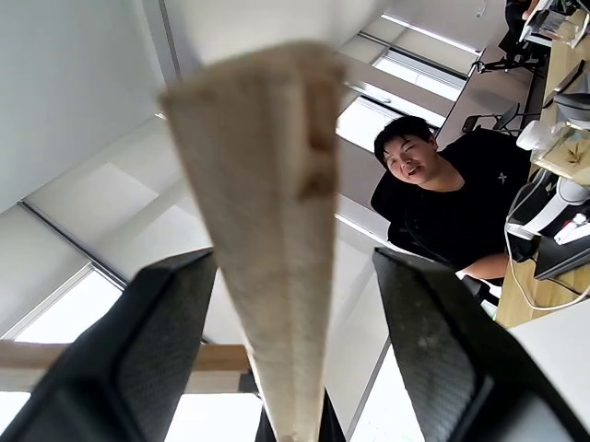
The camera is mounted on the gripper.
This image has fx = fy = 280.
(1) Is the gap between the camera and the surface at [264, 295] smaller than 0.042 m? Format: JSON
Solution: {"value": false}
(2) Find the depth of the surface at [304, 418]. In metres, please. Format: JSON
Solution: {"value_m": 0.116}
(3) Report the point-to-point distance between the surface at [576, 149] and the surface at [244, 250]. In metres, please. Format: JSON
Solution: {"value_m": 0.547}
